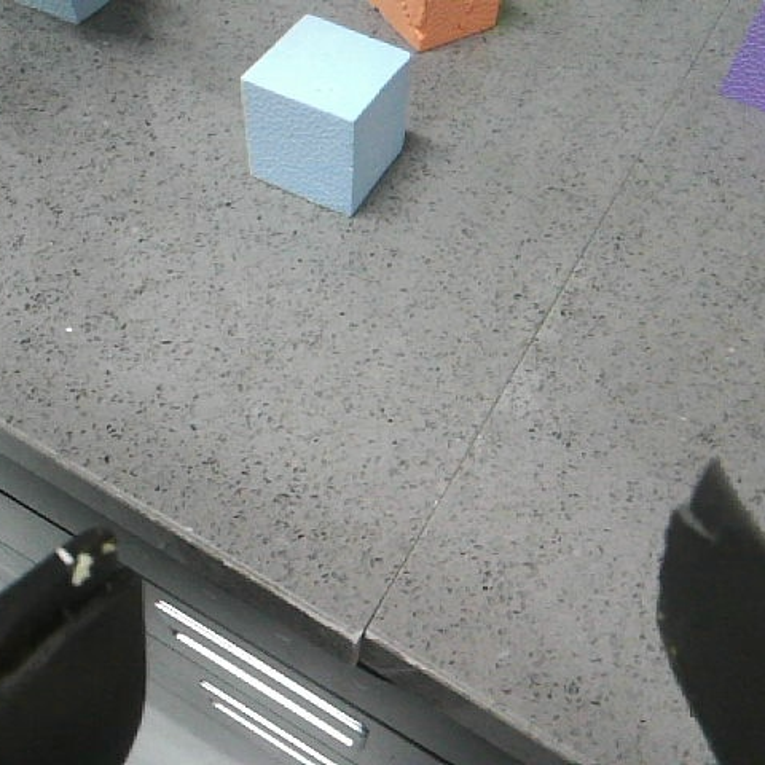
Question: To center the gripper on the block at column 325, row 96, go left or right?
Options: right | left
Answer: left

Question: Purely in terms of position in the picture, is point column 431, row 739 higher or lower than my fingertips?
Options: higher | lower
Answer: lower

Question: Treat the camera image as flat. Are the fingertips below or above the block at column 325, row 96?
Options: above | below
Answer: below

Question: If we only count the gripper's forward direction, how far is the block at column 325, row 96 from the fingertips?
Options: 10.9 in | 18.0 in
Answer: 10.9 in

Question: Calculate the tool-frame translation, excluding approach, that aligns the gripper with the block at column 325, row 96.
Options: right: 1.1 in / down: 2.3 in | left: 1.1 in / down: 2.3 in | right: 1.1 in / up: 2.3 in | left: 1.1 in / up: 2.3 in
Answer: left: 1.1 in / up: 2.3 in

